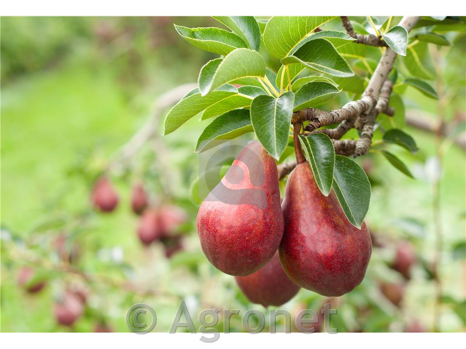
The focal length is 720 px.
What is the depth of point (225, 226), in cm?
52.9
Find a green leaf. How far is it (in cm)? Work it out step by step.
Position in the image: (352, 189)
Edges: (342, 156), (360, 228)
Span in the image = sqrt((360 - 342)**2 + (228 - 156)**2) = 74 px
Actual span ~ 5.6 cm
Distance = focal length * actual span / span in the image = 720 * 5.6 / 74 = 54.5 cm
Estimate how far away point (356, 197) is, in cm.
53.4
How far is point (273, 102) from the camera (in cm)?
52.6
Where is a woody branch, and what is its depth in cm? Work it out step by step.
Position in the image: (358, 107)
Edges: (287, 168), (419, 17)
Span in the image = sqrt((419 - 287)**2 + (168 - 17)**2) = 201 px
Actual span ~ 16.6 cm
Distance = focal length * actual span / span in the image = 720 * 16.6 / 201 = 59.5 cm
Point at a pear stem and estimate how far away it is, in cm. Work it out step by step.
Position in the image: (297, 143)
Edges: (295, 123), (300, 162)
Span in the image = sqrt((300 - 295)**2 + (162 - 123)**2) = 39 px
Actual span ~ 3.1 cm
Distance = focal length * actual span / span in the image = 720 * 3.1 / 39 = 57.2 cm
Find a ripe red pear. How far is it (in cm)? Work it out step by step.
Position in the image: (243, 214)
Edges: (230, 274), (258, 142)
Span in the image = sqrt((258 - 230)**2 + (274 - 142)**2) = 135 px
Actual span ~ 10.1 cm
Distance = focal length * actual span / span in the image = 720 * 10.1 / 135 = 53.9 cm
